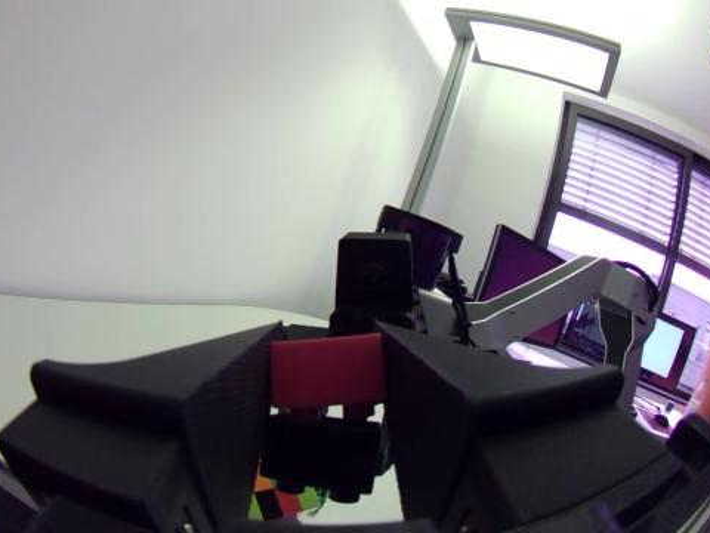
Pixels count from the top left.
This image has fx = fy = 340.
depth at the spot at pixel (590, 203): 1927 mm
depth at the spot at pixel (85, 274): 520 mm
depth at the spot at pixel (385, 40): 1003 mm
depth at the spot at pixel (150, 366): 52 mm
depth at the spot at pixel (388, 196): 1385 mm
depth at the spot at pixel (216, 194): 733 mm
